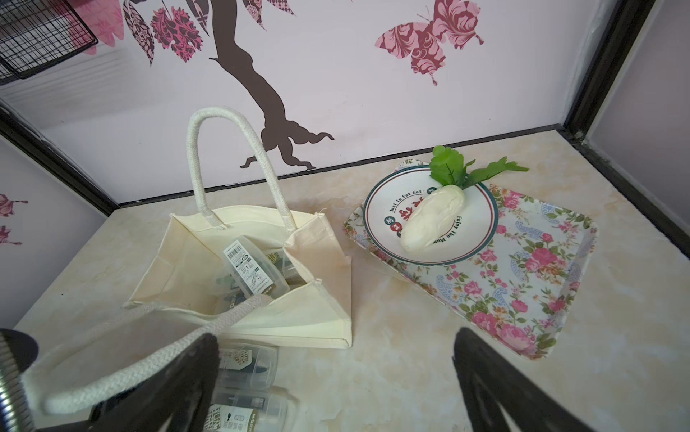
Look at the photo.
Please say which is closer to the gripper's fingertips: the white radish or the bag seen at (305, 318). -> the bag
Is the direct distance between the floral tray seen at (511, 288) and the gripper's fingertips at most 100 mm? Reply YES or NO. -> NO
